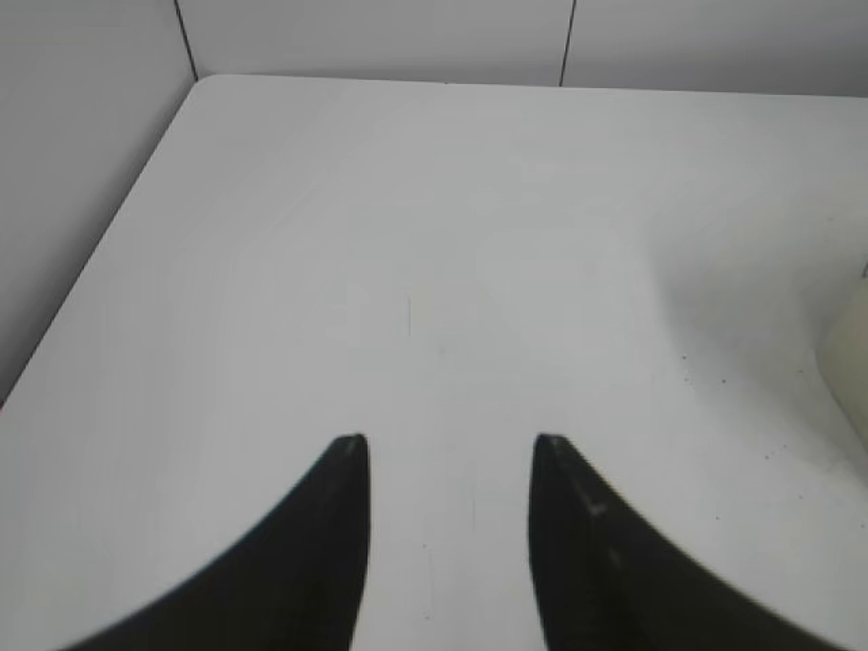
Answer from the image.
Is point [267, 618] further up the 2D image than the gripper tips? no
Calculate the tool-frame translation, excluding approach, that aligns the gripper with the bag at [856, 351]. right by 248 millimeters; down by 96 millimeters
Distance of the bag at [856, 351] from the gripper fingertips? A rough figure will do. roughly 378 millimeters
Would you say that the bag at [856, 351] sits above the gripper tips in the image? yes
